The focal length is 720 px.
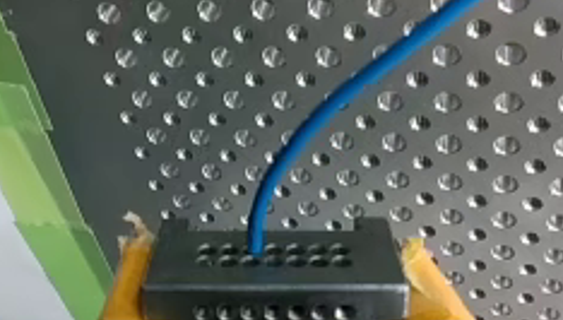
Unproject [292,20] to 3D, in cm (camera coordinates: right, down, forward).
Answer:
(0.4, -4.8, 25.0)

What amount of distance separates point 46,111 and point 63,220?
0.075 meters

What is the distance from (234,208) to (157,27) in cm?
9.7

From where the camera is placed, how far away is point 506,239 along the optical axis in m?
0.301

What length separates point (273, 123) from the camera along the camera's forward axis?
11.29 inches

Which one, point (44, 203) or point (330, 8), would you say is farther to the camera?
point (44, 203)

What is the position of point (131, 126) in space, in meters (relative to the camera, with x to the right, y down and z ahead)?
(-0.064, -0.014, 0.306)

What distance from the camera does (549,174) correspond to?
0.889 ft

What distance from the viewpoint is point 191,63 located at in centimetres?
27.4

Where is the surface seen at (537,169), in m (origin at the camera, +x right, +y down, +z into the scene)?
(0.095, 0.004, 0.273)

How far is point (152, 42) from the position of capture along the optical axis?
27.1 centimetres

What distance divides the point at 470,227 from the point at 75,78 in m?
0.173

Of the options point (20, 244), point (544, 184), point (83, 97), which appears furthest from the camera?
point (20, 244)

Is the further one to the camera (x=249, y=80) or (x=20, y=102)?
(x=20, y=102)

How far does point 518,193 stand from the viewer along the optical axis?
281 millimetres

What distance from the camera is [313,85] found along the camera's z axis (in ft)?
0.877

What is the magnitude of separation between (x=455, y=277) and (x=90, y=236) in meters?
0.183

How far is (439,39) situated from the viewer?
0.242 meters

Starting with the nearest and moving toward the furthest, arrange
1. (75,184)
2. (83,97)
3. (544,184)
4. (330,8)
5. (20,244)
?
(330,8)
(544,184)
(83,97)
(75,184)
(20,244)

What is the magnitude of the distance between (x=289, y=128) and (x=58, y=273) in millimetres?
191

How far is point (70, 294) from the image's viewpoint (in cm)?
41.8

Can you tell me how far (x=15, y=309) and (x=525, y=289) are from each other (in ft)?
0.995
